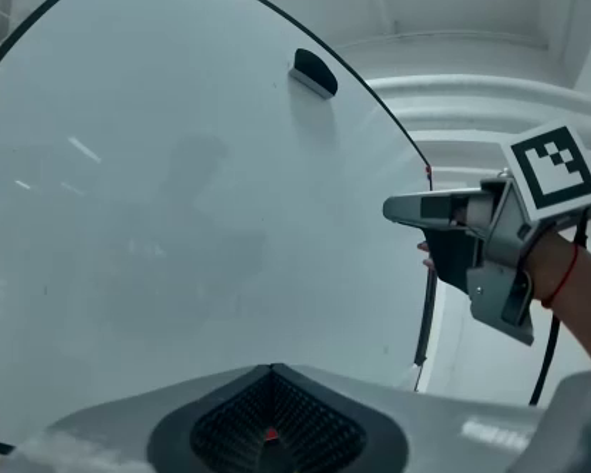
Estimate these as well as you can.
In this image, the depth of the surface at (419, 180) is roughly 780 millimetres.
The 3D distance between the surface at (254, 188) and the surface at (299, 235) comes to 110 millimetres.
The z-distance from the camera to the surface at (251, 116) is 320 millimetres.
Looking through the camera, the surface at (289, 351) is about 332 millimetres away.
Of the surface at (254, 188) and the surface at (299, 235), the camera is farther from the surface at (299, 235).
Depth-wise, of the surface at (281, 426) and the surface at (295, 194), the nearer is the surface at (281, 426).
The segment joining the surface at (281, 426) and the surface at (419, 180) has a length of 901 millimetres.
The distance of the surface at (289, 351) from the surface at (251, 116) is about 393 millimetres.
